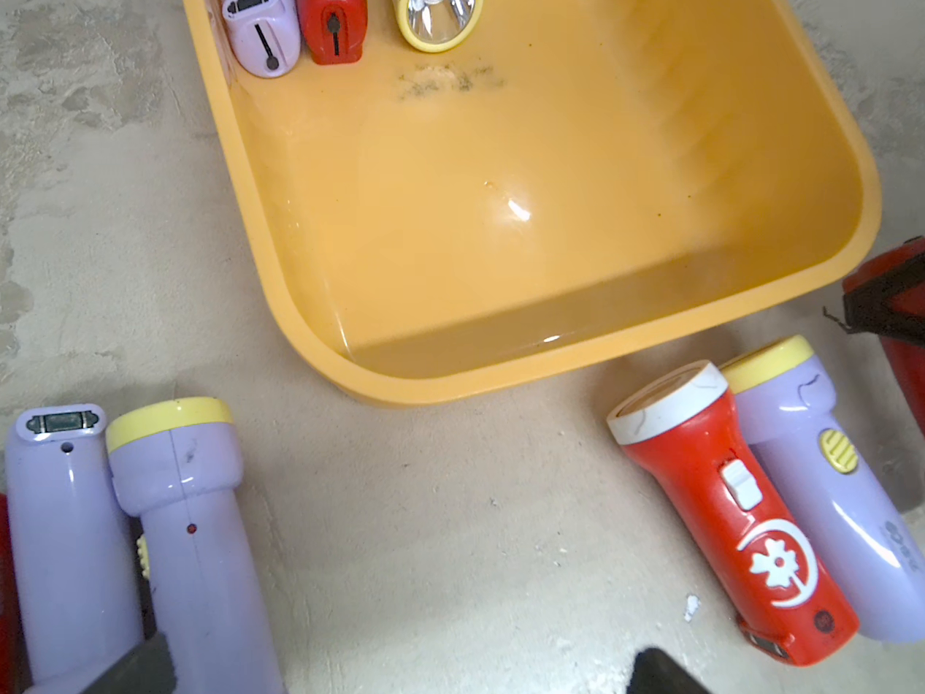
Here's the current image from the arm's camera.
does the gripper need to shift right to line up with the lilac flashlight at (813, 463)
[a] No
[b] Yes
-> b
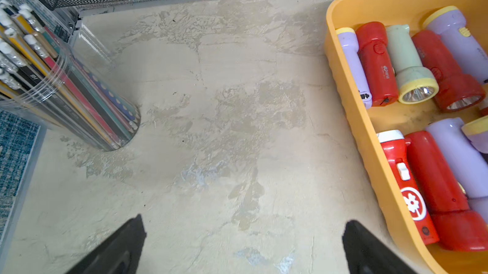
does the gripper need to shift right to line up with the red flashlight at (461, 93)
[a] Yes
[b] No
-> a
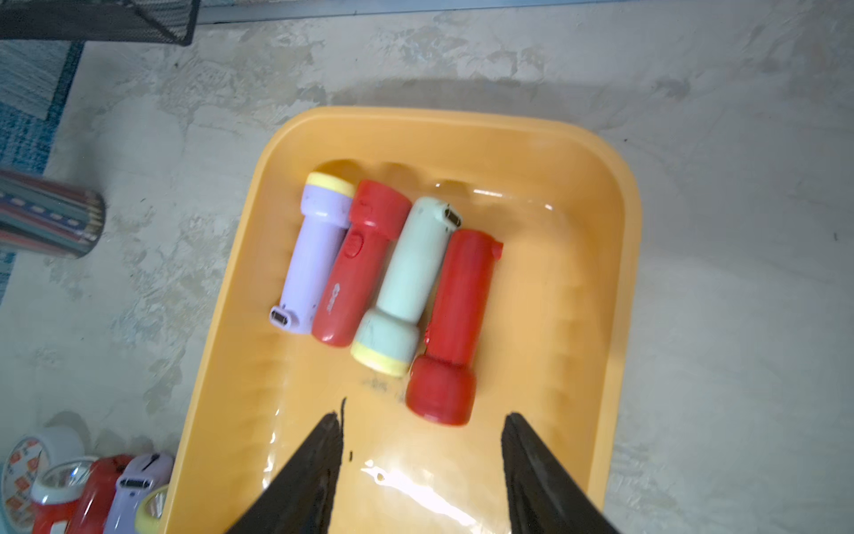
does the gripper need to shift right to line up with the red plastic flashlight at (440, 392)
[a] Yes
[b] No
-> a
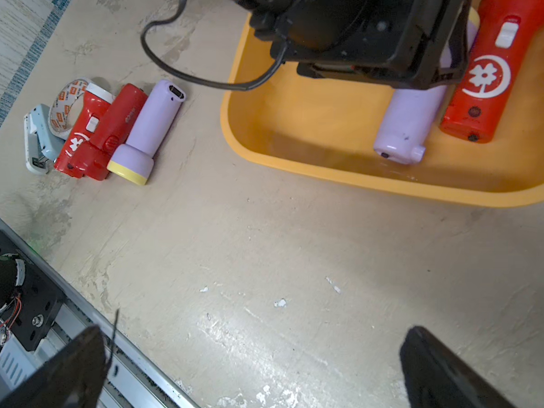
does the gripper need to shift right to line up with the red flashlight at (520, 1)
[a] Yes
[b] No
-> a
